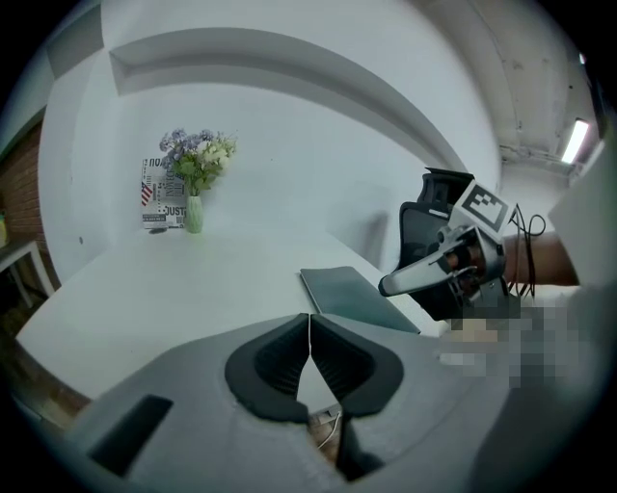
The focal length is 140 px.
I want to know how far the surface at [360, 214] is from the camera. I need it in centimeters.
Roughly 75.7 centimeters.
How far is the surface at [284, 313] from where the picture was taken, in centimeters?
21.5 centimeters or so.
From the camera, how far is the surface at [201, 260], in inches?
11.8 inches from the camera.
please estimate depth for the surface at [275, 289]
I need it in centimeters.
Close to 26.4 centimeters.
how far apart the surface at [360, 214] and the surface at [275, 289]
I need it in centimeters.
About 64.8 centimeters apart.
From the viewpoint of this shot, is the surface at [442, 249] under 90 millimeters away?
no
